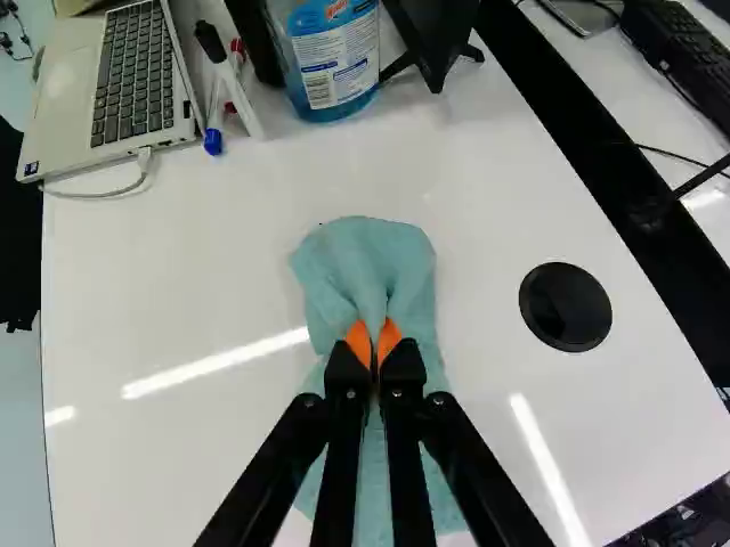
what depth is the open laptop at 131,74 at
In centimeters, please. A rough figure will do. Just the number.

35

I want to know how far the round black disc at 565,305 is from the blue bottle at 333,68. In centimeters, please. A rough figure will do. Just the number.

34

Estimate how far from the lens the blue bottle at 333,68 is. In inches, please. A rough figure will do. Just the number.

11

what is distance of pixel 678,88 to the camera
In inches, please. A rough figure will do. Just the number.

14

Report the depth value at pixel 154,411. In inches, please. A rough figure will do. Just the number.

9

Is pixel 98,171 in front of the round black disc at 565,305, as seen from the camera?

No

